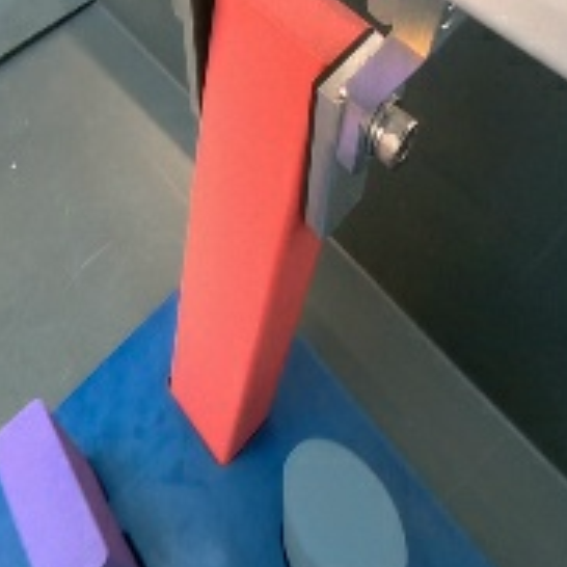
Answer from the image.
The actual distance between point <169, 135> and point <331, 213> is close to 26.2 centimeters.
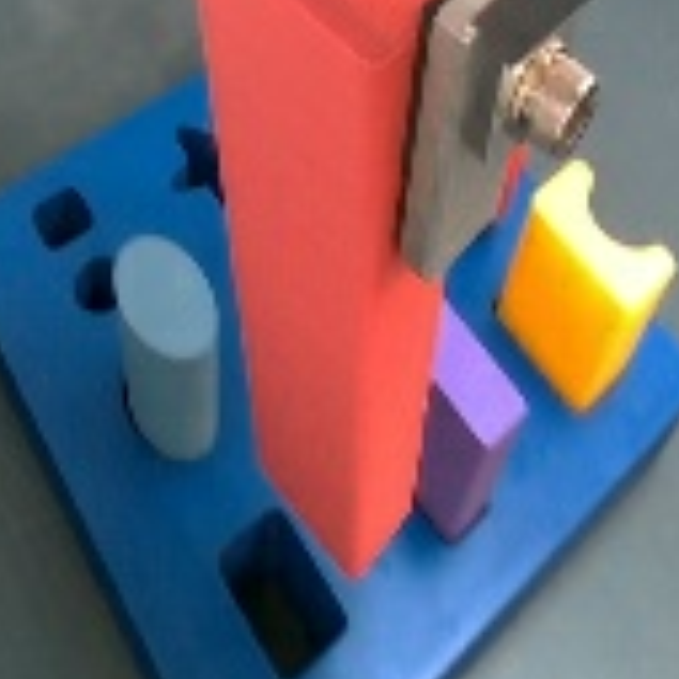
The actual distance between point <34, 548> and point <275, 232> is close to 22.2 centimeters.
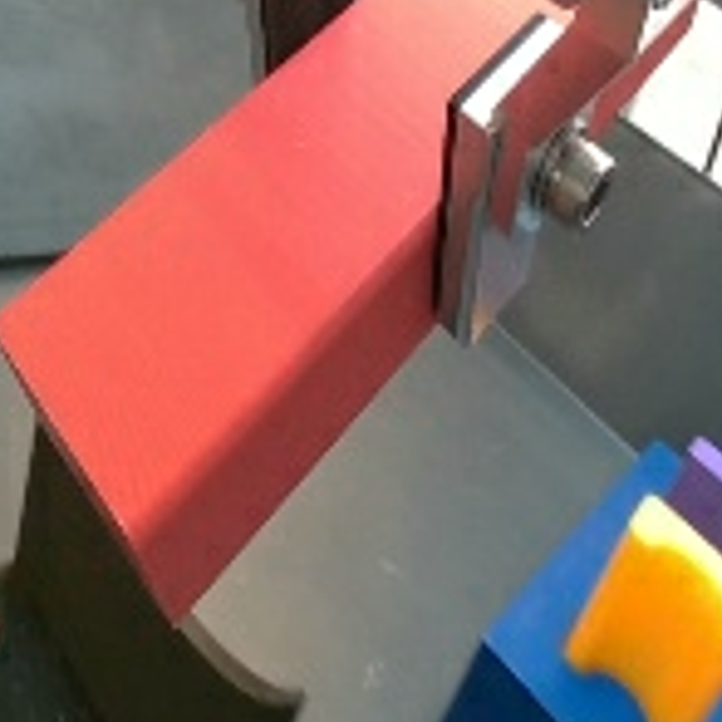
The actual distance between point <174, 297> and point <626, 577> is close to 21.8 centimeters.
